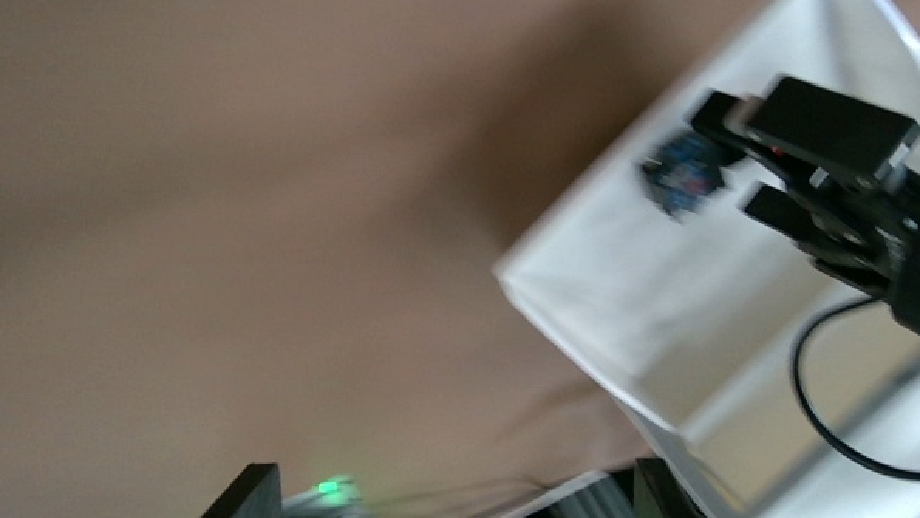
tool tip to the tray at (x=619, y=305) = 302 mm
